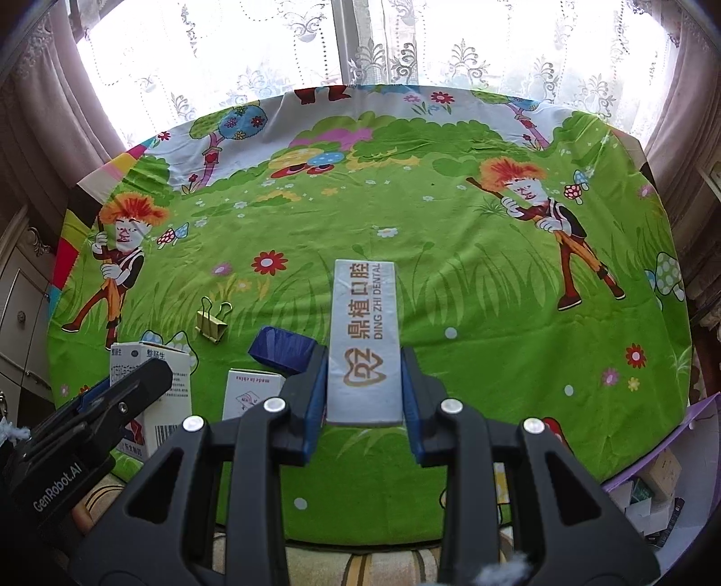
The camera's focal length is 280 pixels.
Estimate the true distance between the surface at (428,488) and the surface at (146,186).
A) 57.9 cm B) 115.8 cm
A
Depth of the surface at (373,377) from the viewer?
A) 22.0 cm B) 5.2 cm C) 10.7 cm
C
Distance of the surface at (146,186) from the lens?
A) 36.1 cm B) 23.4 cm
A
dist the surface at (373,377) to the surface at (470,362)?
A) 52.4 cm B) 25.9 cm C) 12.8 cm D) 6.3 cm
C
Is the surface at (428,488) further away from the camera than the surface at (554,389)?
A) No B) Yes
A
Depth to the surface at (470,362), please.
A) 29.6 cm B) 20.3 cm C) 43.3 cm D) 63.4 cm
B
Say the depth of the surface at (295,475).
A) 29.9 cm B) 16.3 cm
B
